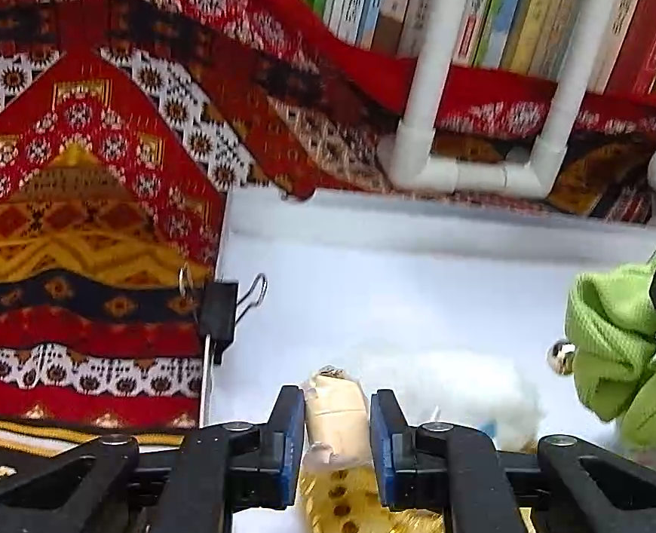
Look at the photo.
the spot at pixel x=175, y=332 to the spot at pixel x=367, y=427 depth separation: 12.1 centimeters
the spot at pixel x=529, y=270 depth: 33.6 centimeters
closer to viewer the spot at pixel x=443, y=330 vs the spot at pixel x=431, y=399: The spot at pixel x=431, y=399
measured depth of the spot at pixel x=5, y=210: 28.1 centimeters
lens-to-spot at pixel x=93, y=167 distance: 29.4 centimeters
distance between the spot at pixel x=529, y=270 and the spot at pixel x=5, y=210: 31.5 centimeters
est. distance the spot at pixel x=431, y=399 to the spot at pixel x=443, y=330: 10.6 centimeters
